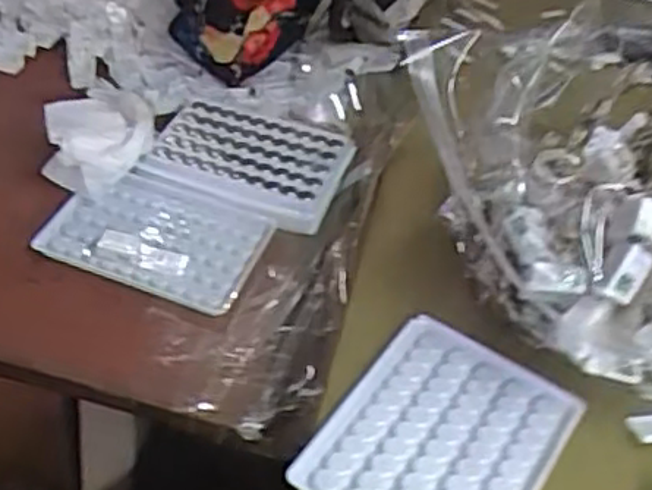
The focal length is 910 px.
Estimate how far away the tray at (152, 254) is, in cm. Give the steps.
Endpoints: (64, 203), (250, 271)
Actual size ≈ 12.5 cm
Size in pixels = sqrt((250 - 64)^2 + (271 - 203)^2) = 198 px
Depth = focal length * actual size / size in pixels = 910 * 12.5 / 198 = 57.4 cm
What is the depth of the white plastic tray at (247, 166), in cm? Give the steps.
Endpoints: (170, 120), (336, 191)
Actual size ≈ 12.4 cm
Size in pixels = sqrt((336 - 170)^2 + (191 - 120)^2) = 181 px
Depth = focal length * actual size / size in pixels = 910 * 12.4 / 181 = 62.3 cm
